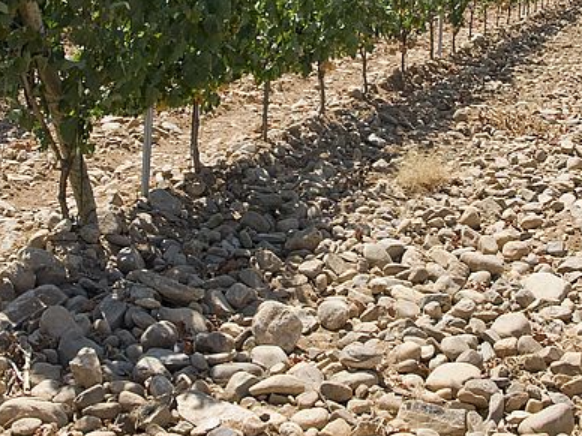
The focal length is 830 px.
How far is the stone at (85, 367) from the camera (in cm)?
552.3
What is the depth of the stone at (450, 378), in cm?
569.5
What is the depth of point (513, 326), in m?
6.465
